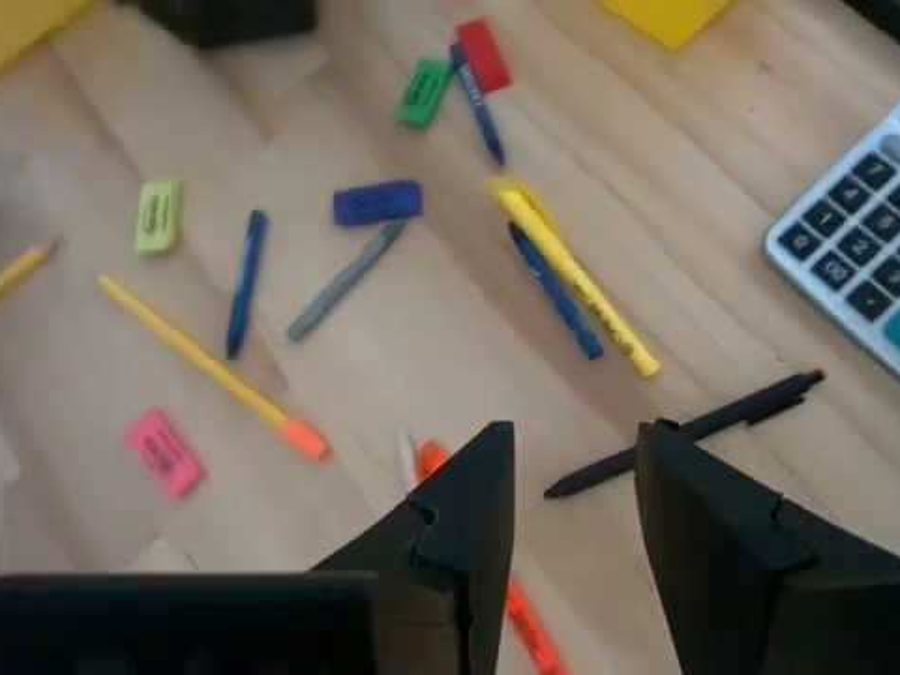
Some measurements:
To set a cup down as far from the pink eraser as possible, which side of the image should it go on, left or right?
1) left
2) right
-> 2
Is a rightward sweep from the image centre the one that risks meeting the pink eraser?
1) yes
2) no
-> 2
